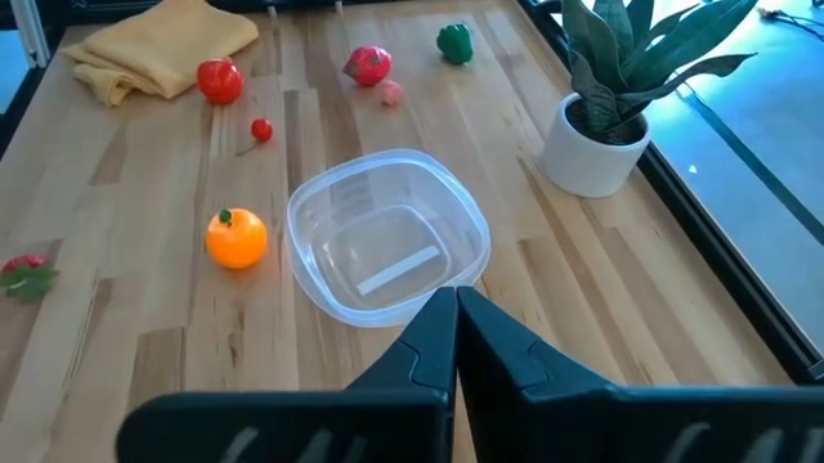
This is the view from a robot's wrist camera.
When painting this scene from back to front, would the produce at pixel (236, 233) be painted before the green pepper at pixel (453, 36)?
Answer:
no
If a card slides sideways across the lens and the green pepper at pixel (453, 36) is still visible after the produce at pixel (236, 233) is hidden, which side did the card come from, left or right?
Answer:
left
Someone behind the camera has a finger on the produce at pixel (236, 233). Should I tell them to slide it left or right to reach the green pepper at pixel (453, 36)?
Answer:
right
